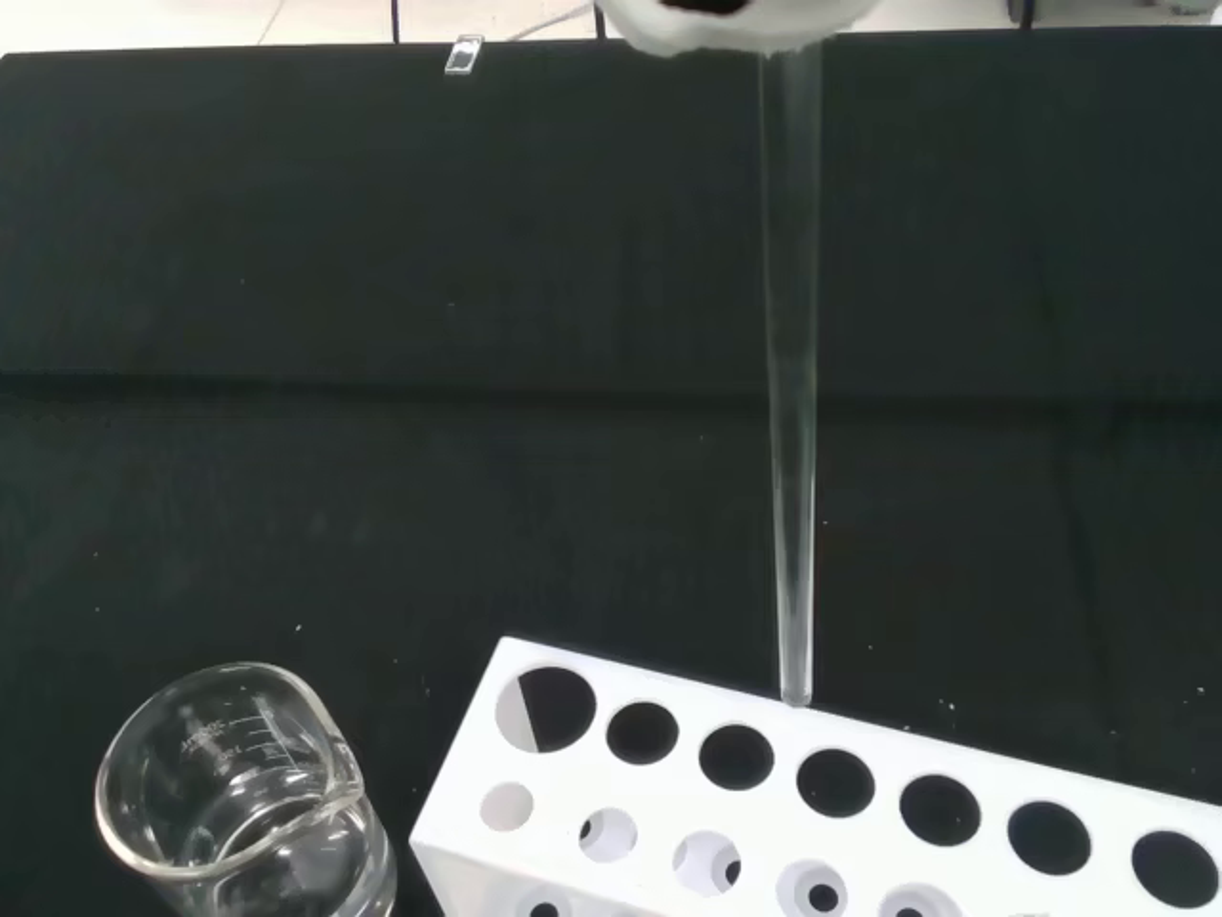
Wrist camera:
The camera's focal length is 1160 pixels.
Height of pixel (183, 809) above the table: 5.3 cm
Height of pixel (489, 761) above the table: 9.0 cm
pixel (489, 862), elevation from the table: 8.7 cm
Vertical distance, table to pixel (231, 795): 4.1 cm
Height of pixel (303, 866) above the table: 7.3 cm
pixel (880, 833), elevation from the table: 8.9 cm
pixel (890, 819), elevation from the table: 8.9 cm
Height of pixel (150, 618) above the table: 0.0 cm
